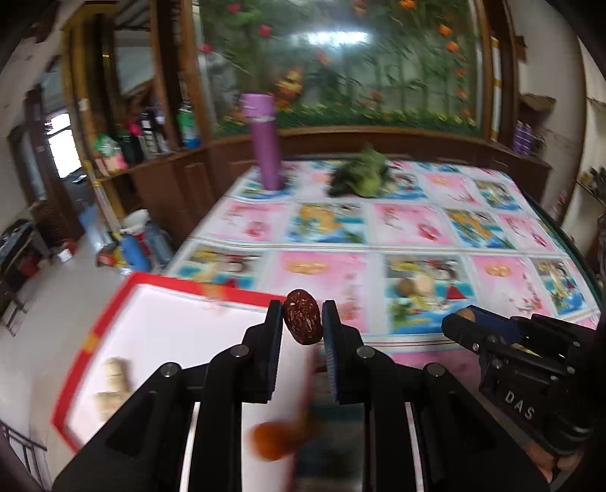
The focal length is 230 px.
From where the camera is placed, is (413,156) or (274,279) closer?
(274,279)

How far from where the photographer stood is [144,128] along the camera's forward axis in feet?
4.079

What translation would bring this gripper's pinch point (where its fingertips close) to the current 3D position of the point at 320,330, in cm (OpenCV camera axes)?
(1.1, 1.0, -0.8)

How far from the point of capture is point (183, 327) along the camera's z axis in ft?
0.764

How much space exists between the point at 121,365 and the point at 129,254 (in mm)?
1514

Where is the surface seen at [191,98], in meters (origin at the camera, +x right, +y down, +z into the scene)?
(-0.663, -0.913, 1.080)

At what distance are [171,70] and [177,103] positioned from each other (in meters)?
0.256

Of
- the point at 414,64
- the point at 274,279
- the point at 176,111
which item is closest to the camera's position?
the point at 274,279

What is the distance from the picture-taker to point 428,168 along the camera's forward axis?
517mm

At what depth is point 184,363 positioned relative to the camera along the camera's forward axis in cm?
19.7

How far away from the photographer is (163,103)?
1070 millimetres

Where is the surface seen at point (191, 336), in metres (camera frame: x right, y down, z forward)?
(-0.120, 0.095, 0.224)

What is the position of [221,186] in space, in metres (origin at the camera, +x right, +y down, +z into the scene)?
(-0.529, -0.418, 1.449)

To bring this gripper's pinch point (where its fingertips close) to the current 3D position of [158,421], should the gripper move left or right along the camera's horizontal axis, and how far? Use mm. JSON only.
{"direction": "left", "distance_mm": 40}

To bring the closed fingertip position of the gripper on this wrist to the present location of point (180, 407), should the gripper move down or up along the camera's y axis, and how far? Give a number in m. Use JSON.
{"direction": "down", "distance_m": 0.017}

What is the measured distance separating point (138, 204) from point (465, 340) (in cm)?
230.8

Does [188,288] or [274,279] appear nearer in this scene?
[188,288]

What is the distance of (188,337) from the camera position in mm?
223

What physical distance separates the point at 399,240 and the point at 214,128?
1.373 metres

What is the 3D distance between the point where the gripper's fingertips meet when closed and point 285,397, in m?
0.106

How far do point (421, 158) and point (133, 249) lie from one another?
1.938 metres

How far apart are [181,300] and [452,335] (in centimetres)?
29.1

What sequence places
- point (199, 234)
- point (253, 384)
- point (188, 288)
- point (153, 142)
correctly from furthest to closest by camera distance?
point (153, 142) > point (199, 234) > point (188, 288) > point (253, 384)

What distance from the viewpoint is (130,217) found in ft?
4.997

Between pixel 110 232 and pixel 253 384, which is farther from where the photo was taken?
pixel 110 232

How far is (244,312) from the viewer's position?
0.253 meters

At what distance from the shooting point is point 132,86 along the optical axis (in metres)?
1.436
